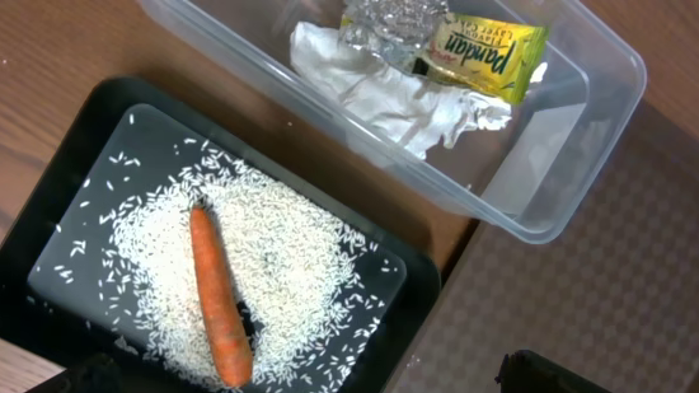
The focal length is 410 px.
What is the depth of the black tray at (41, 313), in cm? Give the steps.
True span ≈ 28.2 cm
Opposite edges: (36, 188), (379, 390)
Span in pixels = √((379 - 36)² + (390 - 188)²) = 398 px
Depth = focal length × true span / span in pixels = 410 × 28.2 / 398 = 29.1 cm
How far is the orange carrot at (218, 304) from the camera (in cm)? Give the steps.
True span ≈ 13.2 cm
Opposite edges: (193, 209), (240, 386)
Span in pixels = √((240 - 193)² + (386 - 209)²) = 183 px
Depth = focal length × true span / span in pixels = 410 × 13.2 / 183 = 29.6 cm
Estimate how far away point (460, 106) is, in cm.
28.5
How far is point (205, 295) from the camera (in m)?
0.294
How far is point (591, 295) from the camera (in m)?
0.368
